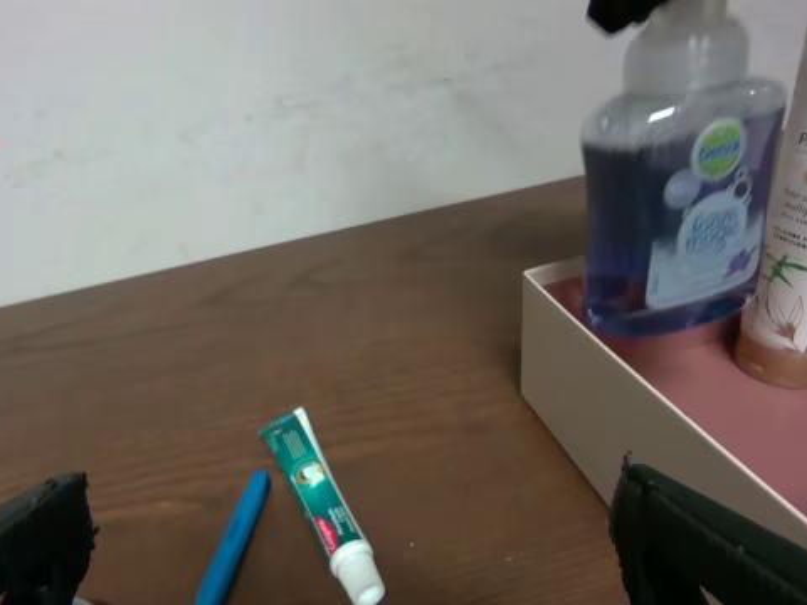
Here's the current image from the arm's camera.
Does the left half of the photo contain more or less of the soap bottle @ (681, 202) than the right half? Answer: less
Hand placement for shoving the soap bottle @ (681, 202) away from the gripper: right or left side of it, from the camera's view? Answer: left
